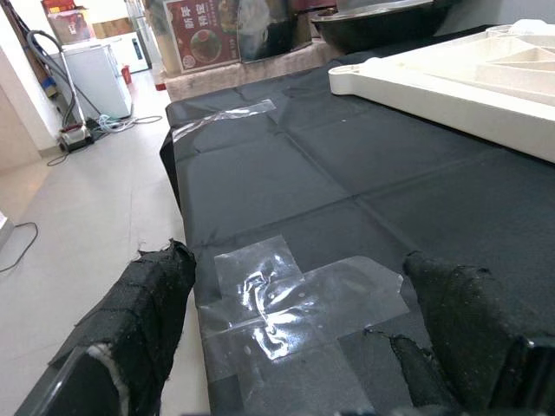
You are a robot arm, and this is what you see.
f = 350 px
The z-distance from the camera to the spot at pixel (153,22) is 1000 mm.
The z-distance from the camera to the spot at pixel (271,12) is 1055 mm.
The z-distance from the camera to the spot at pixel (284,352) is 193 mm.
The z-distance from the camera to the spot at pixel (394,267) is 233 mm.
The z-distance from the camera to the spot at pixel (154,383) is 75 mm.
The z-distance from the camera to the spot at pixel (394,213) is 286 mm.
